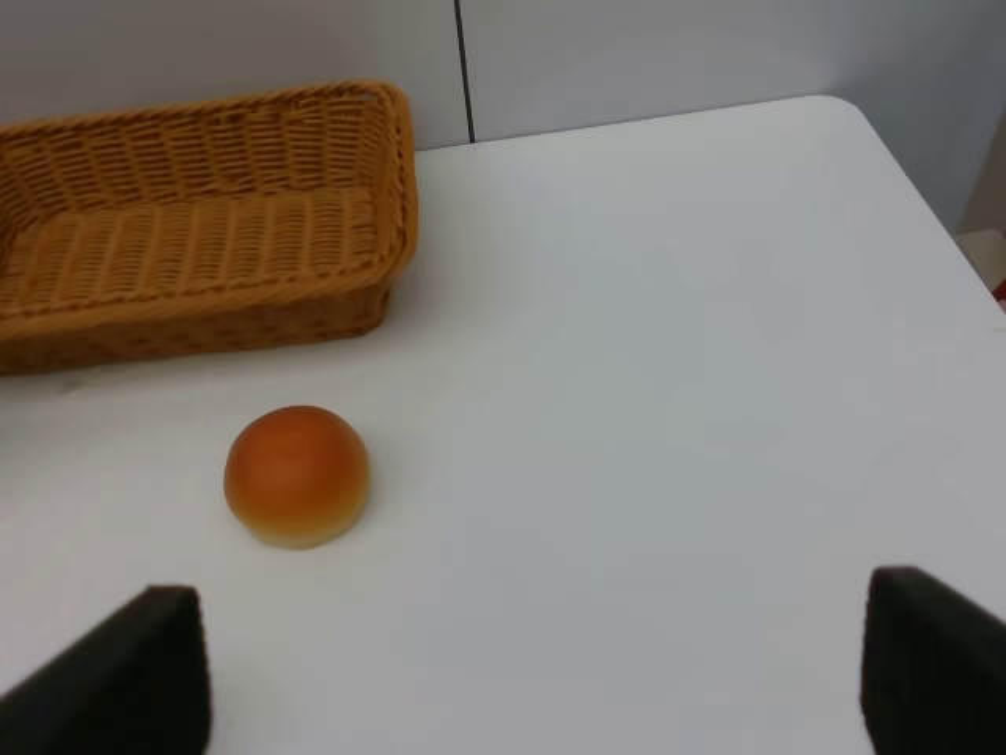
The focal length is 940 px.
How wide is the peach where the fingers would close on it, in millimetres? Approximately 65 millimeters.
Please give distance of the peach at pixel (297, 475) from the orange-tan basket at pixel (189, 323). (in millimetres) Approximately 137 millimeters.
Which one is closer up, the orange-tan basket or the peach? The peach.
